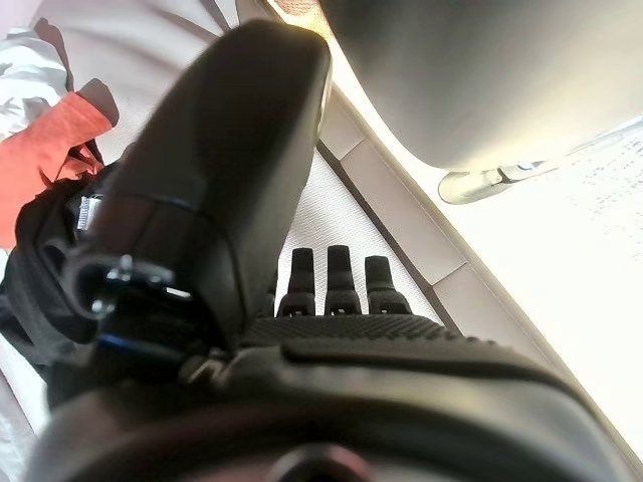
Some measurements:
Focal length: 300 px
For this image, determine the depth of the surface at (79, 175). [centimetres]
roughly 35.6 centimetres
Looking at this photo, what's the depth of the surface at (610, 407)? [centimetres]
roughly 50.9 centimetres
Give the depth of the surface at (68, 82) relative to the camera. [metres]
roughly 0.391 metres
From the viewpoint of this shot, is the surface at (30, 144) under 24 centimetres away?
no
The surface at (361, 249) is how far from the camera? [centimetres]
roughly 35.9 centimetres
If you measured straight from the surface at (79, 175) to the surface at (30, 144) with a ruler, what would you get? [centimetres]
roughly 5.3 centimetres
